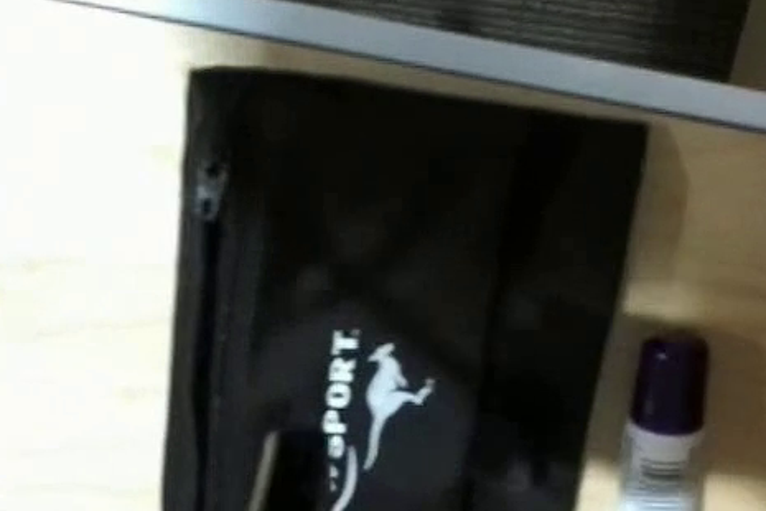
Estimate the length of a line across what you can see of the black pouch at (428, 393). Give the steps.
True span ≈ 10.1 cm
Endpoints: (174, 355), (591, 418)
Span in the image = √((591 - 174)² + (418 - 355)²) = 422 px
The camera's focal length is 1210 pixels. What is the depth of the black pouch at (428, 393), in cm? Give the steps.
Depth = focal length · true span / span in the image = 1210 · 10.1 / 422 = 29.0 cm
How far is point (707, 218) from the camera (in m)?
0.283
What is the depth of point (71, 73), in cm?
28.2
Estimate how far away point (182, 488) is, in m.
0.292
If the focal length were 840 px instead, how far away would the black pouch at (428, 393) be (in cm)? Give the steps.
Depth = focal length · true span / span in the image = 840 · 10.1 / 422 = 20.1 cm
